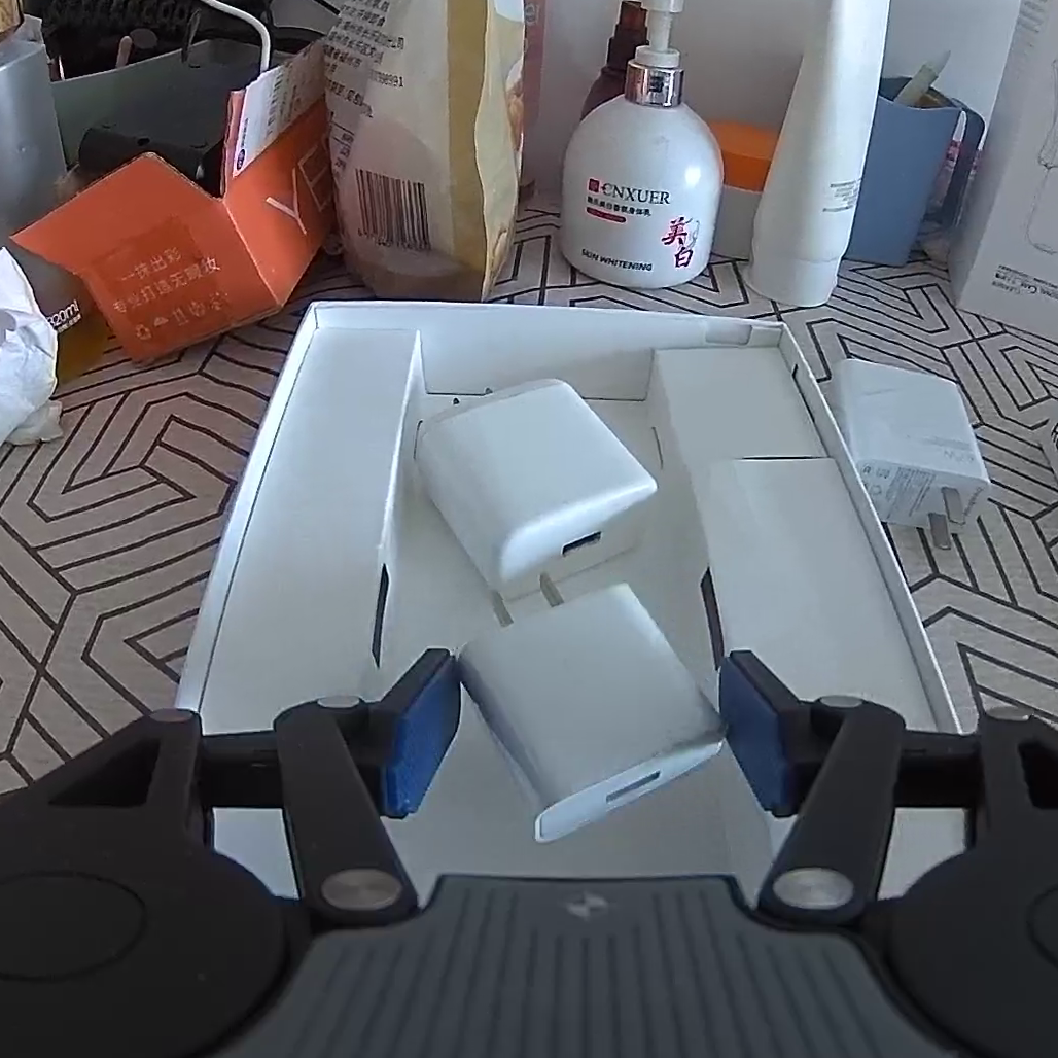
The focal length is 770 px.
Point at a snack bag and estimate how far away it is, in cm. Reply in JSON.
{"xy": [429, 58], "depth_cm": 23.0}
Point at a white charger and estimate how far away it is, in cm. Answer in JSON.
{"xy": [589, 696], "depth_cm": 13.6}
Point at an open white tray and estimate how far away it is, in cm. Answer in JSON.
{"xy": [265, 510], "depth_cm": 19.3}
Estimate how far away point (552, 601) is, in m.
0.217
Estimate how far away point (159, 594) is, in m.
0.209
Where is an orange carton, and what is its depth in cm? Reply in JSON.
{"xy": [182, 263], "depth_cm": 26.0}
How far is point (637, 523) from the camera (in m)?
0.226
